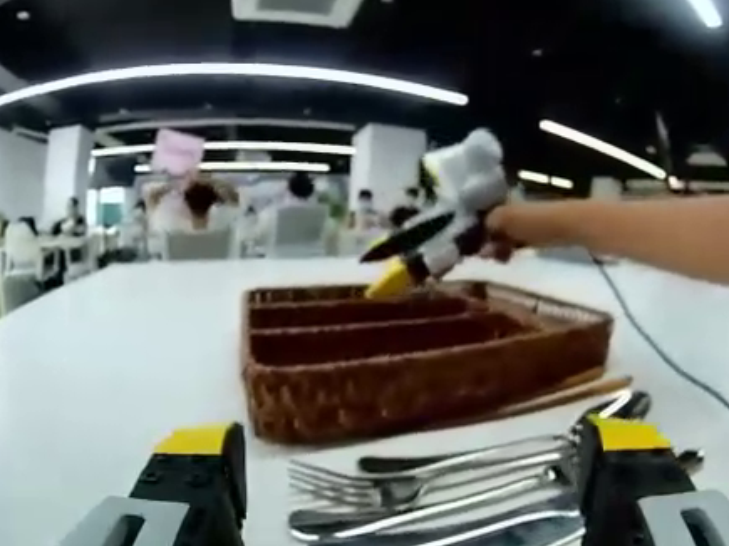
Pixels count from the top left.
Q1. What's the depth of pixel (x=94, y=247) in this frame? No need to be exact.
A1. 3.1m

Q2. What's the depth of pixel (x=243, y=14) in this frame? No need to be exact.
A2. 2.1m

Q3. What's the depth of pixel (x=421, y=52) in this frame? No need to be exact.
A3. 2.8m

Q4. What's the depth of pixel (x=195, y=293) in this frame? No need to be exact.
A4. 0.6m

